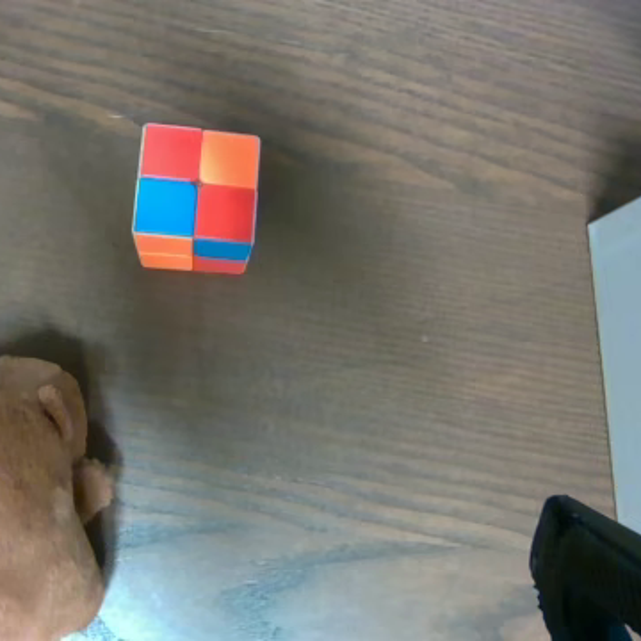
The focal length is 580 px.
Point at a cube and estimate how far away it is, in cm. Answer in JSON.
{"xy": [198, 175], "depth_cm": 23.9}
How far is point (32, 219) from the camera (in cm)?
28.0
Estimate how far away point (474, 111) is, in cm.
31.9
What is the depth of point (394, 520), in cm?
27.3
